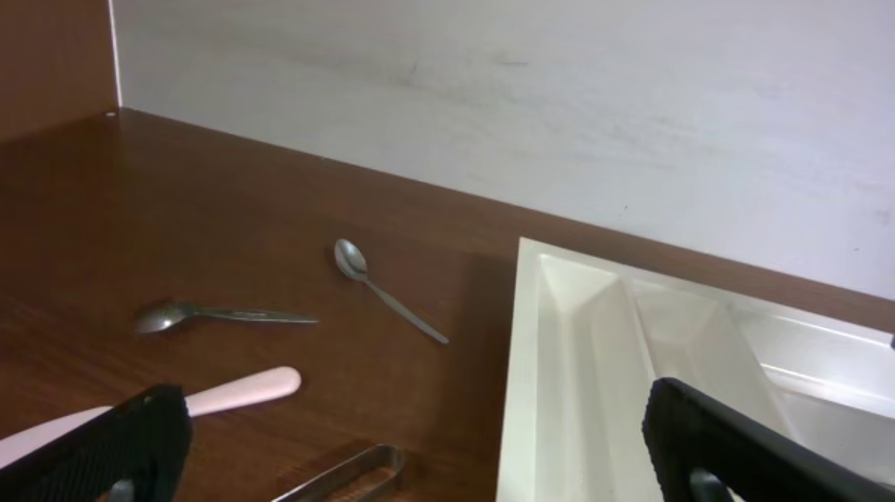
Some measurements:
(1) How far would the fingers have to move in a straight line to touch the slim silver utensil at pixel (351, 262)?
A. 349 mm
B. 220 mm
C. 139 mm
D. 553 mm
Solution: A
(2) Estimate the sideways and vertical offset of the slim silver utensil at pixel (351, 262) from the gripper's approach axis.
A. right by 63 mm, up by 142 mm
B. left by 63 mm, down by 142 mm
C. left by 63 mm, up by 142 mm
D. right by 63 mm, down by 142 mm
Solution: B
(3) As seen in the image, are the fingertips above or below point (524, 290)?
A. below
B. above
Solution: A
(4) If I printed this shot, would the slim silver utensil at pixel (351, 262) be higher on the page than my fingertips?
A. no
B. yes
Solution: B
